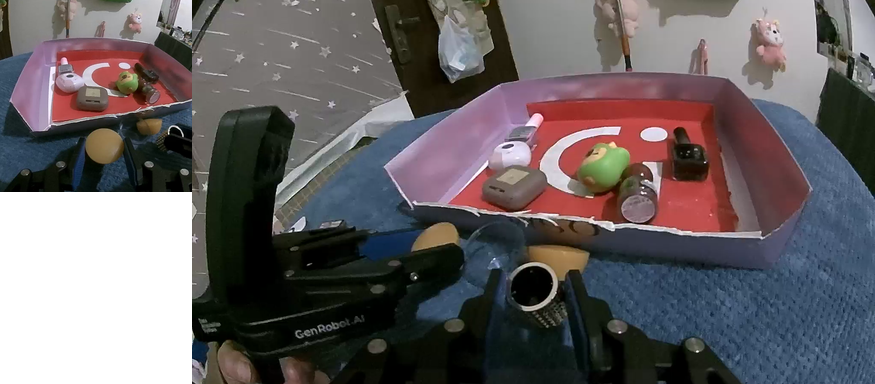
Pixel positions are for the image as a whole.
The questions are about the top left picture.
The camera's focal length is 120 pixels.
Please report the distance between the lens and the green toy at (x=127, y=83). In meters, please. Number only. 0.206
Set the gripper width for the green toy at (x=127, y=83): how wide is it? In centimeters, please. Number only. 4.0
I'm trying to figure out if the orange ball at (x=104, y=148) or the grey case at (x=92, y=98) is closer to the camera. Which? orange ball
